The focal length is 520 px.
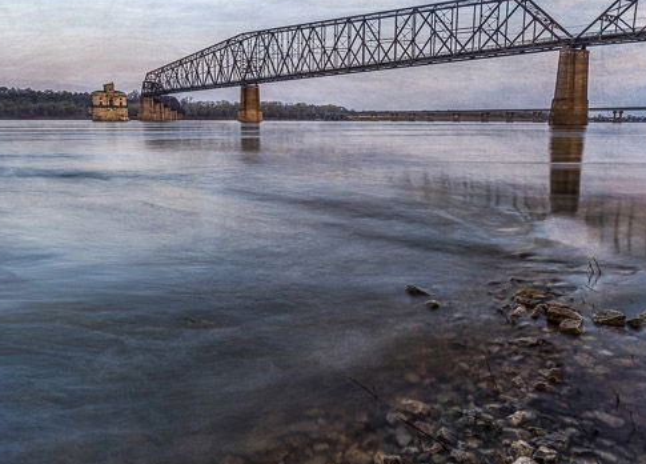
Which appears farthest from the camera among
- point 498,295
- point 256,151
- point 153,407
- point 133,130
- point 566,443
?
point 133,130

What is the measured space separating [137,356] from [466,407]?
2326 millimetres

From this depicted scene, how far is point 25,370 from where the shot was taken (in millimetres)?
3588

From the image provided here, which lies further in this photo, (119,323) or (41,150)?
(41,150)

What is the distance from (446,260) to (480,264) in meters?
0.42

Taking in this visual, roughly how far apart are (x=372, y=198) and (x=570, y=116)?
65220mm

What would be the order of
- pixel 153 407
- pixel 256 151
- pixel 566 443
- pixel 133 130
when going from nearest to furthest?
pixel 566 443, pixel 153 407, pixel 256 151, pixel 133 130

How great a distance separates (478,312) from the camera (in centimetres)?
457

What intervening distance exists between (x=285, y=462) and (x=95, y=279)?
393cm

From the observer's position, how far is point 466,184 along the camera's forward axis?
14.3 metres

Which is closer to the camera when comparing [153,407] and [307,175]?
[153,407]

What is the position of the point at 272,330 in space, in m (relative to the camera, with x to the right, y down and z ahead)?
(-0.41, 0.81, 4.26)

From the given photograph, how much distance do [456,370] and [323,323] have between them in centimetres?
131

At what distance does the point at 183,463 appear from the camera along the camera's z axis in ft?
8.57

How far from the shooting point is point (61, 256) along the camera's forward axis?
6.78m

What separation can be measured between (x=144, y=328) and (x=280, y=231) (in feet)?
13.8

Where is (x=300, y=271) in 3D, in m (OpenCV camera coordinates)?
(-0.26, 0.46, 6.01)

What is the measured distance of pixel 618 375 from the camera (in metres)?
3.33

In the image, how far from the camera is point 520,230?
825 cm

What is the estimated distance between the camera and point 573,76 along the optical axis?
6607 cm

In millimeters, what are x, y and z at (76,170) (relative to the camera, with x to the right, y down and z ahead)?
(-9291, -2339, 19764)

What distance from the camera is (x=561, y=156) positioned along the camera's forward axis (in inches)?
960

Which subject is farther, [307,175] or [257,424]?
[307,175]
